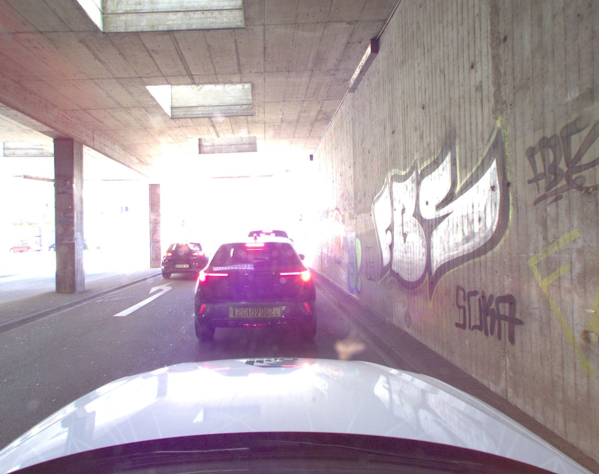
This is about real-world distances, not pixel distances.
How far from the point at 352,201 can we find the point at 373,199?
1411 mm

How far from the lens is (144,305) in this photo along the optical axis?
7041 millimetres

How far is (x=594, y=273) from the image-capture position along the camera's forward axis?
224cm

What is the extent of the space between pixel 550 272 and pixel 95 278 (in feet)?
43.8

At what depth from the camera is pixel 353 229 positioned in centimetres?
783

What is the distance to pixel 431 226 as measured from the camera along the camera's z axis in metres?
4.17

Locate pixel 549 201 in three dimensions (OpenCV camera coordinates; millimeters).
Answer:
(1786, -252, 2531)

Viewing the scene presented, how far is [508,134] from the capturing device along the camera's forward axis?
114 inches

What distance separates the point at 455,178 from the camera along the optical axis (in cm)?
365

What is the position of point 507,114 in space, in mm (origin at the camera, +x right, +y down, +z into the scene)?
(1723, -1015, 2901)

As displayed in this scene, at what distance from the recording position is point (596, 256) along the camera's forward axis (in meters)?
2.22

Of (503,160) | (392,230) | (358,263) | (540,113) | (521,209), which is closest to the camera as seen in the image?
(540,113)

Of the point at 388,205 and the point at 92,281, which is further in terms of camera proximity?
the point at 92,281

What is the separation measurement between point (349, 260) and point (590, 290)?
5990mm

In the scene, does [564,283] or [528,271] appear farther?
[528,271]

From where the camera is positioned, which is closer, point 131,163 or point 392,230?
point 392,230

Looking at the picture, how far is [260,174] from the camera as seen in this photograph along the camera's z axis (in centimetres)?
1724

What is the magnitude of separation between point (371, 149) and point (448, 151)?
8.73 feet

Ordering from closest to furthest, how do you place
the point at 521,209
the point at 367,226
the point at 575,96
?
1. the point at 575,96
2. the point at 521,209
3. the point at 367,226

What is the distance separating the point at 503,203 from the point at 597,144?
833mm

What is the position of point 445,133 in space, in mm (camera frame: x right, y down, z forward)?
(1620, -1154, 3825)

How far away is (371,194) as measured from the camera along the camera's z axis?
6.42 m

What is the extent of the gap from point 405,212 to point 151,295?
21.7 feet
